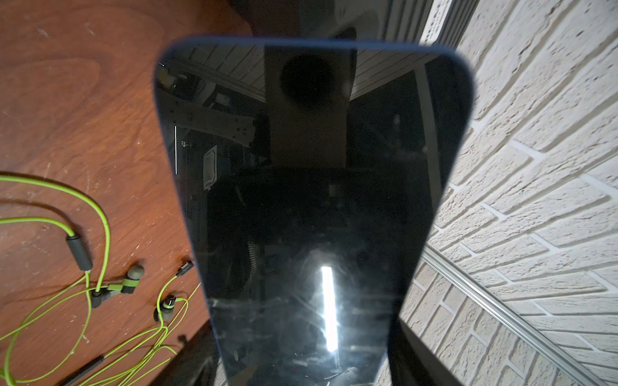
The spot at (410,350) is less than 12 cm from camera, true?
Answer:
yes
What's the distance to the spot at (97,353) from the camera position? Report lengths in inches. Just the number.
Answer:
9.2
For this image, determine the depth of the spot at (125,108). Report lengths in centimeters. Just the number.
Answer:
12.7
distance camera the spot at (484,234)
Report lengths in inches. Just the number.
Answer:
18.7
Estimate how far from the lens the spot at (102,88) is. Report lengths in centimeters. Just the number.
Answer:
11.5
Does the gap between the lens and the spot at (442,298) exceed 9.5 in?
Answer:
yes
